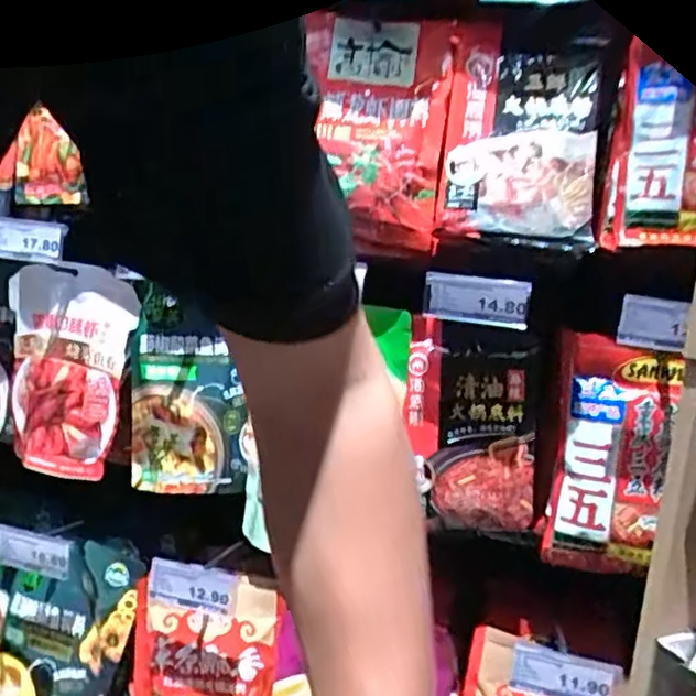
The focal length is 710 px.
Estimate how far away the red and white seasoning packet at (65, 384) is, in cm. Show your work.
Opposite edges: (74, 263), (74, 480)
Actual span ≈ 26.7 cm
Apparent span = 480 - 263 = 217 px
Distance = focal length · actual span / apparent span = 710 · 26.7 / 217 = 87.4 cm
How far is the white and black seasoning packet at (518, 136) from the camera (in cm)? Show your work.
Opposite edges: (492, 24), (493, 236)
Actual span ≈ 20.2 cm
Apparent span = √((493 - 492)² + (236 - 24)²) = 212 px
Distance = focal length · actual span / apparent span = 710 · 20.2 / 212 = 67.7 cm
